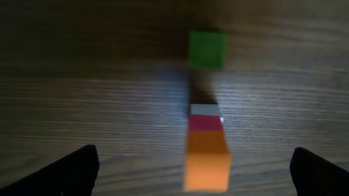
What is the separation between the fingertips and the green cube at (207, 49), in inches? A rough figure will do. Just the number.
3
